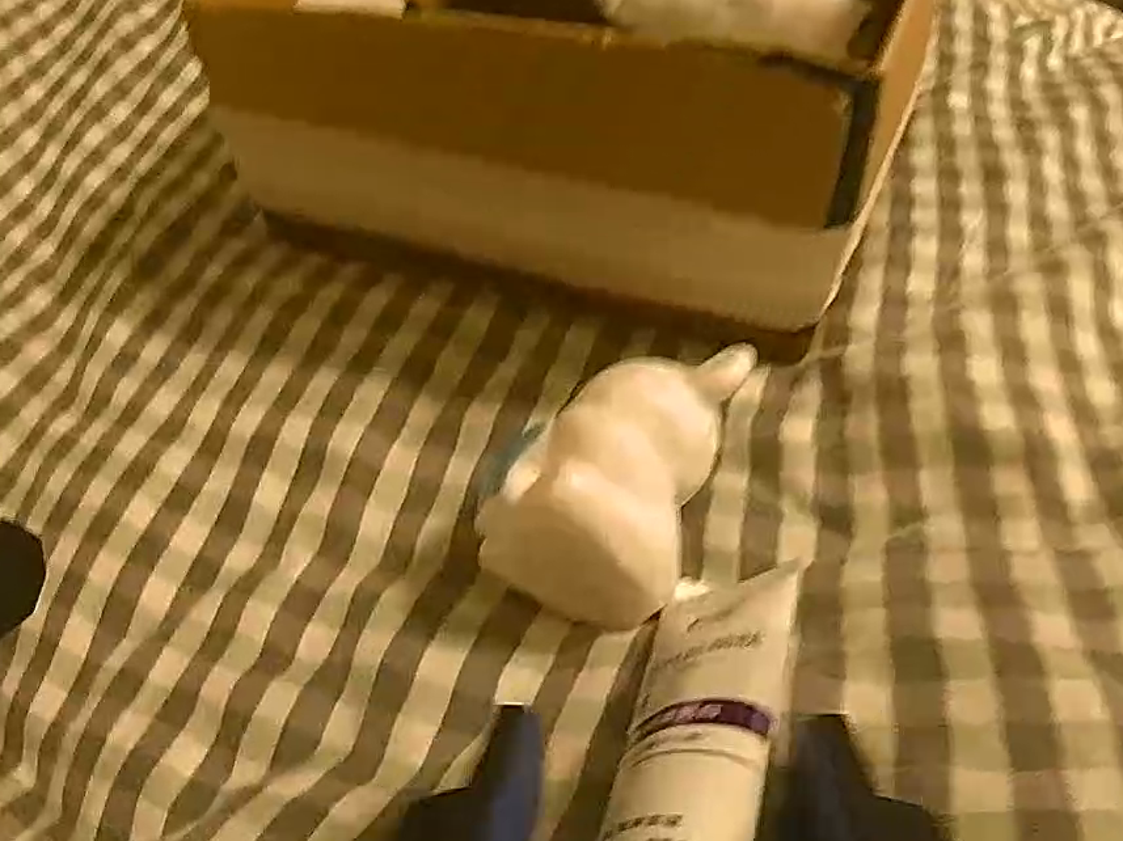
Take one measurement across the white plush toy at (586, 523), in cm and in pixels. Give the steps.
True size ≈ 6.1 cm
Edges: (554, 614), (646, 359)
Size in the image = √((646 - 554)² + (614 - 359)²) = 271 px
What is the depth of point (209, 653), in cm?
17.8
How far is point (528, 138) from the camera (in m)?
0.194
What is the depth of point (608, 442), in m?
0.165
